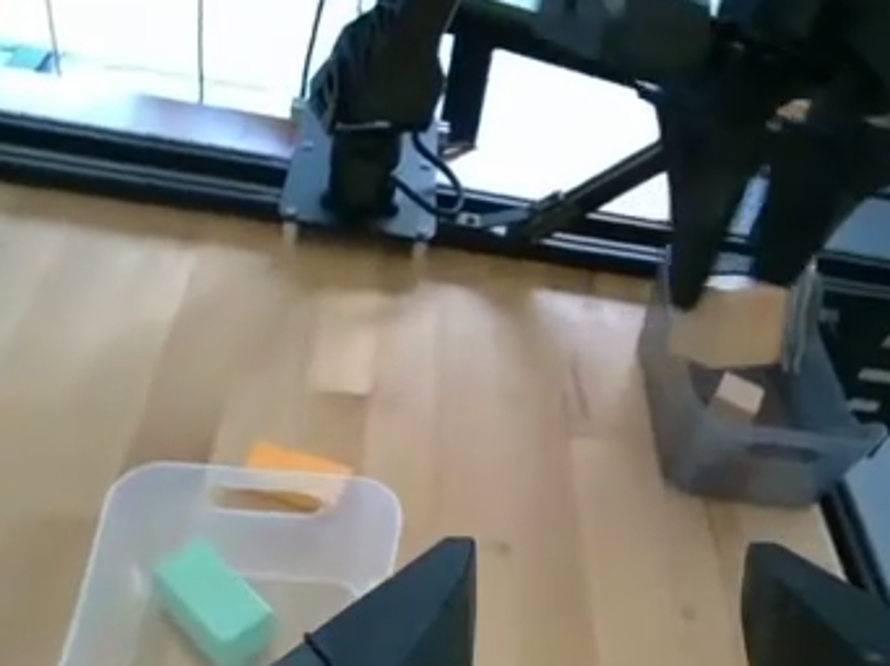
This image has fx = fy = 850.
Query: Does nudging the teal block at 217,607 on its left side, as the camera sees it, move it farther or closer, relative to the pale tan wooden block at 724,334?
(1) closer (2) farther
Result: (1) closer
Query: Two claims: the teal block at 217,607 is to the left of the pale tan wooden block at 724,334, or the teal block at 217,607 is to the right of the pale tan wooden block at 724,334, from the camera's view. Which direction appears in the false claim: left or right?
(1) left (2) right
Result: (2) right
